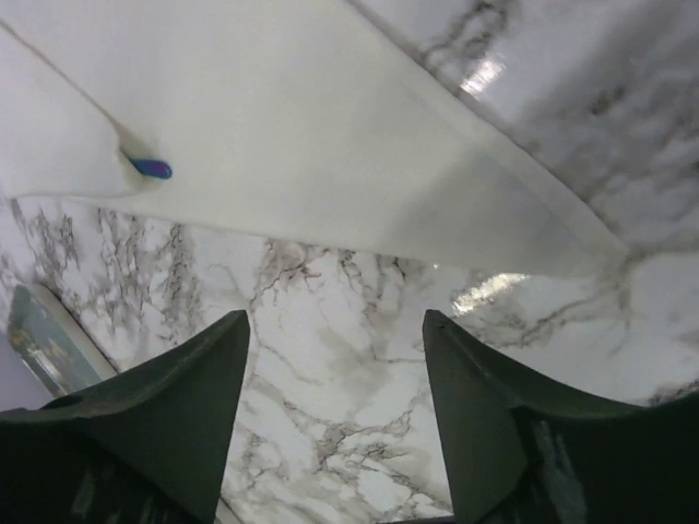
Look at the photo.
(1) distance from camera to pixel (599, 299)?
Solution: Roughly 16.6 cm
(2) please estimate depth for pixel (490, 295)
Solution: Roughly 19.2 cm
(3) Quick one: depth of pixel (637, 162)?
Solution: Roughly 13.8 cm
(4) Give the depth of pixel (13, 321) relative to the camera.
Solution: Roughly 63.7 cm
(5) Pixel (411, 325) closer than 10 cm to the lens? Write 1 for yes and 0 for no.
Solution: 0
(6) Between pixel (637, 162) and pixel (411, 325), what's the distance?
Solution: Roughly 12.6 cm
